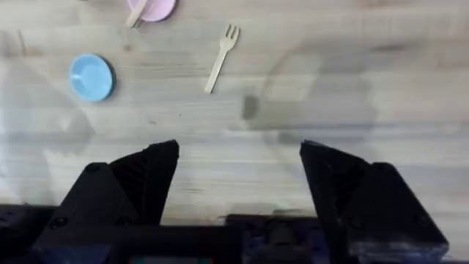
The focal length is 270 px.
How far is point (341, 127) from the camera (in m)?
0.418
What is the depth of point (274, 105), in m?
0.427
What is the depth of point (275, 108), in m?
0.428
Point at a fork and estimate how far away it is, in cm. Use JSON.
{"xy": [229, 39], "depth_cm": 41.2}
